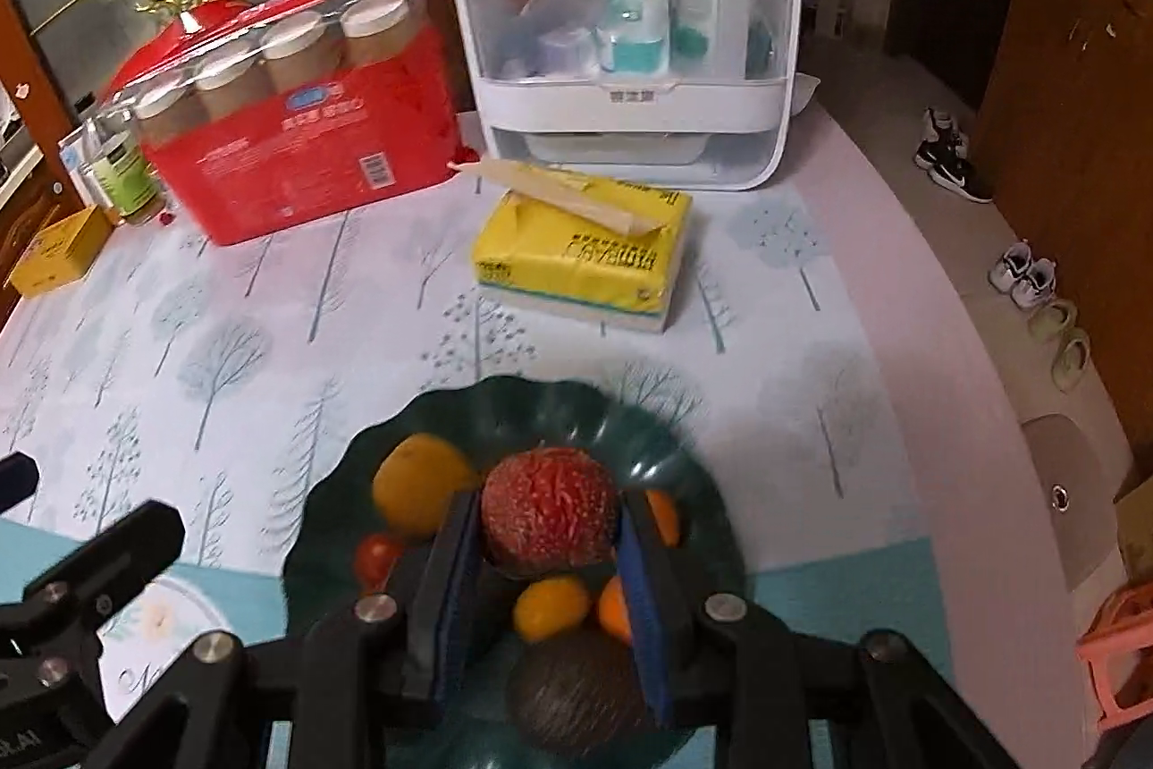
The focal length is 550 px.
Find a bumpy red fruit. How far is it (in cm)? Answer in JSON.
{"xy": [548, 518], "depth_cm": 10.6}
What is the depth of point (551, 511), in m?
0.106
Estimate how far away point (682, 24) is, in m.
0.347
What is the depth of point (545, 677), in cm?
19.5
